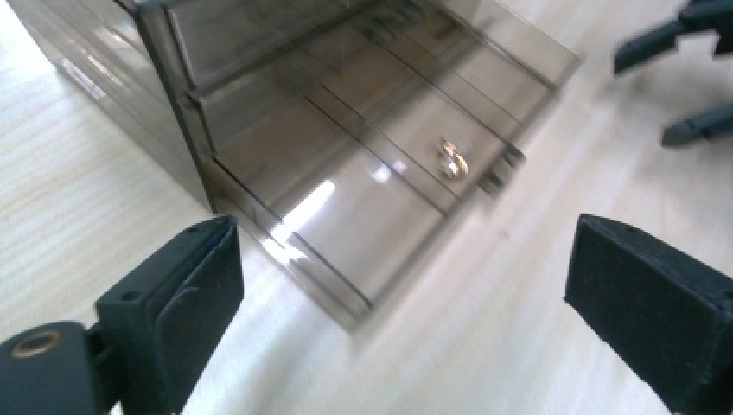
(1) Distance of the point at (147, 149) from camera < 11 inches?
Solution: Yes.
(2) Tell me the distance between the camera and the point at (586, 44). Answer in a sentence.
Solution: It's roughly 12.1 inches from the lens.
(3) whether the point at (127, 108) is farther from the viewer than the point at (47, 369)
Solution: Yes.
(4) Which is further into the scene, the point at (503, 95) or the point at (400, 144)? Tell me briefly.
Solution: The point at (503, 95), by depth.
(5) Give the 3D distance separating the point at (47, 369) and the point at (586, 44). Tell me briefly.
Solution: Somewhere around 14.8 inches.
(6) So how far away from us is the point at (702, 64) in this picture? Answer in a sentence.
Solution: I'd say 12.6 inches.
